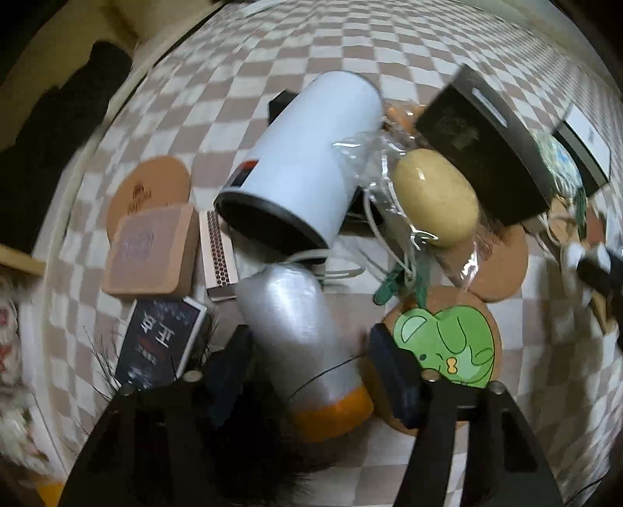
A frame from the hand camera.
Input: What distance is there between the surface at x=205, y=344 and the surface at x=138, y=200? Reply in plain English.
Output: 5.3 inches or so.
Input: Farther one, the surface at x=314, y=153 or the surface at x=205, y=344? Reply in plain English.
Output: the surface at x=205, y=344
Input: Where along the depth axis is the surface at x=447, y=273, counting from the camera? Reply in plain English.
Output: Roughly 5.4 inches.
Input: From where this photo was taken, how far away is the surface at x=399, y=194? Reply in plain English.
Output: Looks like 4.4 inches.
